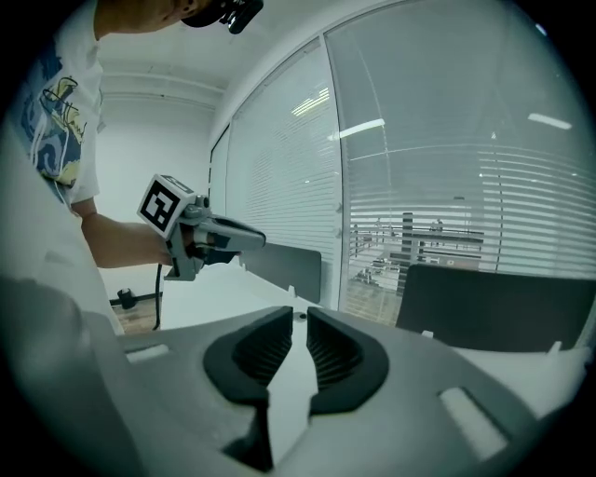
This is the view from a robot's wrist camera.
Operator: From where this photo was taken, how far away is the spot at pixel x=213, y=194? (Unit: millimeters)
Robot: 1820 millimeters
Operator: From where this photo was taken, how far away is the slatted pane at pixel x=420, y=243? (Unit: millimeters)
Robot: 336 millimeters
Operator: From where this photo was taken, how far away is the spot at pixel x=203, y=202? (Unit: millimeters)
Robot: 195 millimeters
